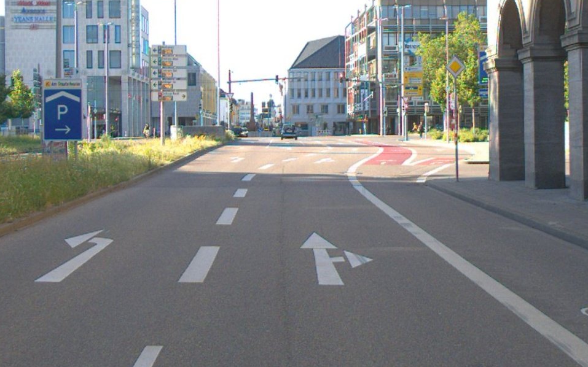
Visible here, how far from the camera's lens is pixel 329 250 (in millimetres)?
12541

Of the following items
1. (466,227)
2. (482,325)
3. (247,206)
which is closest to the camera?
(482,325)

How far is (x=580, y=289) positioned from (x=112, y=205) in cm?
1129

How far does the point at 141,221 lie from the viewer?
636 inches

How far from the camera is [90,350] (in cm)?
689

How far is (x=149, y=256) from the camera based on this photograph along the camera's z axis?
1177 cm

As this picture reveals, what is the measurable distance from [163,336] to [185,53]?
4465 centimetres

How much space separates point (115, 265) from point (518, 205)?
31.1 ft

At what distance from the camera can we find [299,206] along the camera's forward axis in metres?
19.4

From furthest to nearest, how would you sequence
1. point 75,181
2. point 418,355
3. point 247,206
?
point 75,181, point 247,206, point 418,355

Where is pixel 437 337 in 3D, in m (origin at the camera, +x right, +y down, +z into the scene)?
(1.07, 1.09, 7.42)

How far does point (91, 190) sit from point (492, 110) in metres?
11.7

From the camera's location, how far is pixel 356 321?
8.02 meters

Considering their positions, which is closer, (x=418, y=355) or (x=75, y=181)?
(x=418, y=355)

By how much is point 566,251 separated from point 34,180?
34.9 feet

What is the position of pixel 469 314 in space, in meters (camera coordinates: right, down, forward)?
(1.47, 1.04, 8.37)

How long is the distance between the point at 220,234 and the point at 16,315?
6.25 metres

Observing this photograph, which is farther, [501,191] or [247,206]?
[501,191]

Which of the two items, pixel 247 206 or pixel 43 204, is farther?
pixel 247 206

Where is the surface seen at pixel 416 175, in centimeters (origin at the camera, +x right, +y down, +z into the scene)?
(381, -24, 3072)

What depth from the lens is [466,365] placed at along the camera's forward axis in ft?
21.7

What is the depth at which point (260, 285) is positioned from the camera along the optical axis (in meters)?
9.82

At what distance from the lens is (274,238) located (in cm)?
1393
